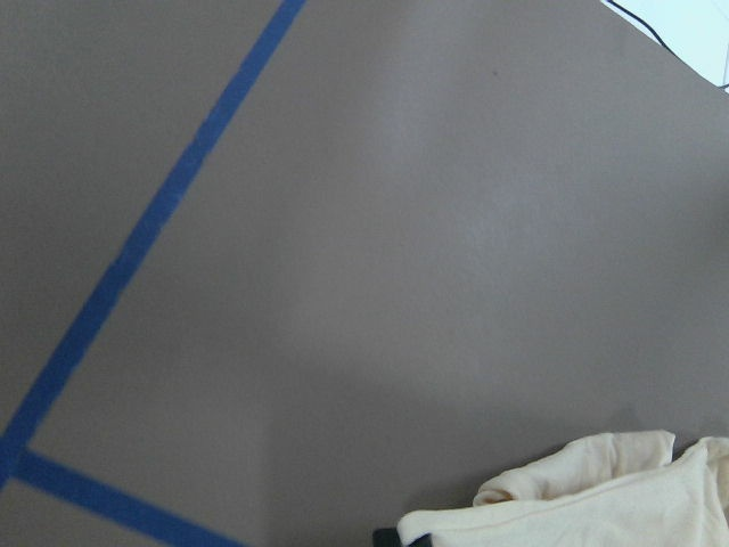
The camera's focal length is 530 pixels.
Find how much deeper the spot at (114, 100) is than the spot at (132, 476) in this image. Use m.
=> Around 0.038 m, I think.
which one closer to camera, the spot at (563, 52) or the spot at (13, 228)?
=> The spot at (13, 228) is nearer the lens.
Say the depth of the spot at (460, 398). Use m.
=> Its depth is about 0.257 m.
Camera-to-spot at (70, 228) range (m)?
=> Maybe 0.213 m.
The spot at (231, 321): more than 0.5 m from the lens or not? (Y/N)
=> N
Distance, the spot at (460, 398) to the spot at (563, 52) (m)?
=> It's about 0.249 m.
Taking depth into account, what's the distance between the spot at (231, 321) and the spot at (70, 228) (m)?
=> Around 0.074 m, point to point.
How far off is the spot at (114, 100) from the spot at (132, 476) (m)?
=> They're about 0.159 m apart.
